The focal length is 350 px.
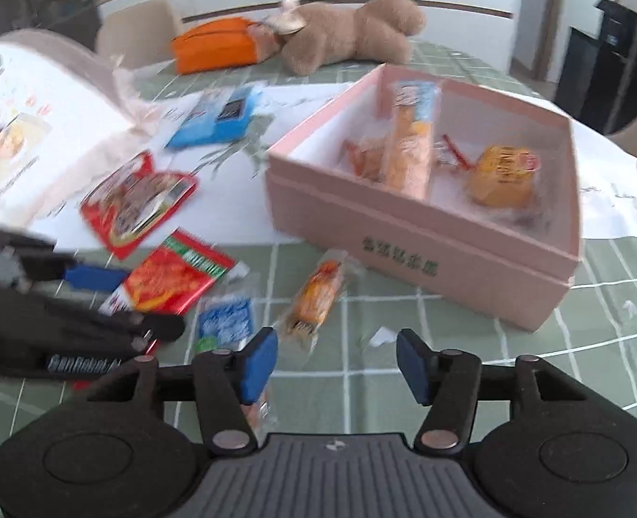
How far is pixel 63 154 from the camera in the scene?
310 millimetres

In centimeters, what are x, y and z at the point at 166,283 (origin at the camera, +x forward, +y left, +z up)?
(22.1, 10.2, -1.7)

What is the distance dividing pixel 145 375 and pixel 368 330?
0.481 ft

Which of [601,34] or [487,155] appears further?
[601,34]

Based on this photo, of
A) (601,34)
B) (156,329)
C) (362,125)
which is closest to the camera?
(156,329)

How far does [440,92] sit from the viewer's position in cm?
29.7

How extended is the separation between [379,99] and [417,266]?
0.202m

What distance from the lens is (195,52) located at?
48.5 cm

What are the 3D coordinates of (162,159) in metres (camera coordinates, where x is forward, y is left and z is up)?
(0.343, 0.168, 0.105)

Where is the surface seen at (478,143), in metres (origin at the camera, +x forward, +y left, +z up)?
(0.314, -0.159, 0.116)

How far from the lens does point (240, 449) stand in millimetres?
54

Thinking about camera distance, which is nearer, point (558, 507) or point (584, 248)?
point (558, 507)

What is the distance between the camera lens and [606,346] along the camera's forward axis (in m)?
0.174

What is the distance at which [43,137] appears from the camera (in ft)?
0.947

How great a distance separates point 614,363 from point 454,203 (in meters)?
0.174

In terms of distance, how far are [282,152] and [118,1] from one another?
1.422 metres

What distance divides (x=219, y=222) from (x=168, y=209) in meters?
0.049

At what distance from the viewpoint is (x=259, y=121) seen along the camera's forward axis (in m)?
0.369

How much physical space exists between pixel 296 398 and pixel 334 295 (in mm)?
66

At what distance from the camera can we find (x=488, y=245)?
168mm

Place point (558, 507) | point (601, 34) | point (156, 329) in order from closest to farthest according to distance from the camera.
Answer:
point (558, 507)
point (156, 329)
point (601, 34)

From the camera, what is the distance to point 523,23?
84.51 inches

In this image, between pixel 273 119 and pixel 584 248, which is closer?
pixel 584 248
